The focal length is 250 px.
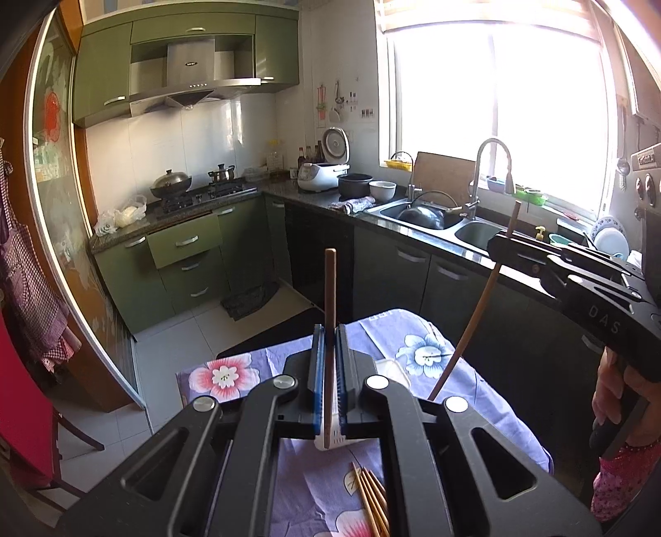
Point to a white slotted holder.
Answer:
(343, 439)

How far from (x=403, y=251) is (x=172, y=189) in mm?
1515

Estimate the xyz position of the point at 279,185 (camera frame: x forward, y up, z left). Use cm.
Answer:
(185.1, 65.4, 37.6)

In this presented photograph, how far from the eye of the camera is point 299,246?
1.598 m

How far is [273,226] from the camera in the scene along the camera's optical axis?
1.804m

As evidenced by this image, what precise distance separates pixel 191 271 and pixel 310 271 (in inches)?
32.72

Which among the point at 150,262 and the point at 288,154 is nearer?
the point at 150,262

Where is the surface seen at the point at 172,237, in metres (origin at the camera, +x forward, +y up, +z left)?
(1.314, 0.198, 0.941)

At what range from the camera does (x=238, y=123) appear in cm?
187.7

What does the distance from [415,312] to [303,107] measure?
1.816 meters

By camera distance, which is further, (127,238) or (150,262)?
(150,262)

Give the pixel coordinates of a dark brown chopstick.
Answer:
(329, 289)

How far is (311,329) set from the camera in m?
1.652

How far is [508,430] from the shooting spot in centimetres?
32.7

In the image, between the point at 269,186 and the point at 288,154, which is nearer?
the point at 269,186

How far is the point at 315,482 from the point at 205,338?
4.960 feet

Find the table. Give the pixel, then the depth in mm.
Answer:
[417, 331], 608 mm

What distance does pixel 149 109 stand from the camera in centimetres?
127.0

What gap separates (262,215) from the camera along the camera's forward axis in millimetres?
1791

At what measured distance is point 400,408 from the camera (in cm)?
6.7
